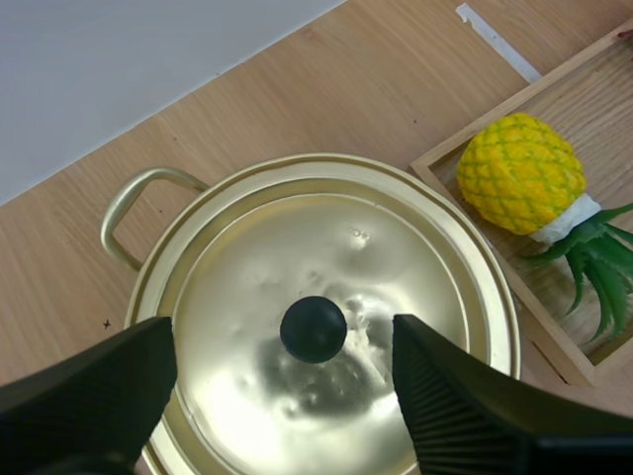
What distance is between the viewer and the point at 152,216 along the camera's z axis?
26.4 cm

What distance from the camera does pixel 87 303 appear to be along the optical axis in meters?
0.25

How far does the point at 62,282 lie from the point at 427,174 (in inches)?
9.74

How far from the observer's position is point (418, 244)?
0.18 m

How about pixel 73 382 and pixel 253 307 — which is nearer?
pixel 73 382

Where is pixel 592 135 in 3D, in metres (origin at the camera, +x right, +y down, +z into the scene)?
(0.185, -0.066, 0.260)

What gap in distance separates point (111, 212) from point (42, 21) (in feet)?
0.84

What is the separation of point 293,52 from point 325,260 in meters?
0.19

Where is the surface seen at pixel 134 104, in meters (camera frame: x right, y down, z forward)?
(-0.141, -0.096, 0.288)

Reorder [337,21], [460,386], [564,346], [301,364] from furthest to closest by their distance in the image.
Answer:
[337,21]
[564,346]
[301,364]
[460,386]

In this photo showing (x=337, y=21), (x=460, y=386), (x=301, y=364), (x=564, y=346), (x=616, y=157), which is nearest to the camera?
(x=460, y=386)

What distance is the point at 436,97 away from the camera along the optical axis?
282 mm

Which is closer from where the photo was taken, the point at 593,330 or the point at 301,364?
the point at 301,364

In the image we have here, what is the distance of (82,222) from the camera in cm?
26.4

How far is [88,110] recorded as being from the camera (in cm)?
28.8

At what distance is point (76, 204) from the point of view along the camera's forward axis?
26.8 centimetres

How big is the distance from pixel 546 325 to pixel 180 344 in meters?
0.19

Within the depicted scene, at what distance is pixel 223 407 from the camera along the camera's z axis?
16.5cm

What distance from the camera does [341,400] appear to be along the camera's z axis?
160mm

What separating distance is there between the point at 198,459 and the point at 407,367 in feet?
0.37

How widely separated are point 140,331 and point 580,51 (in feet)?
1.14

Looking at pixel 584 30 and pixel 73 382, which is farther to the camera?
pixel 584 30

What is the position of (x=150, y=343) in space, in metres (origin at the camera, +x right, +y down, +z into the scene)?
(-0.046, 0.030, 0.103)
